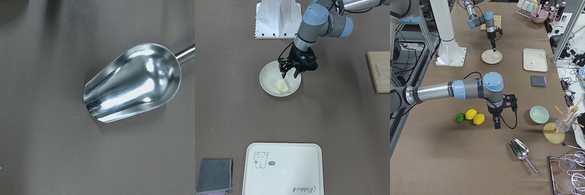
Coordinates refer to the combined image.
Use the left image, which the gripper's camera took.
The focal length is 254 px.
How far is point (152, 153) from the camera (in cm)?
40.6
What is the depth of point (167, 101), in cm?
41.5
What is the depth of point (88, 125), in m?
0.404
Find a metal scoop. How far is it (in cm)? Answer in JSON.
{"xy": [137, 85], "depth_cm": 38.7}
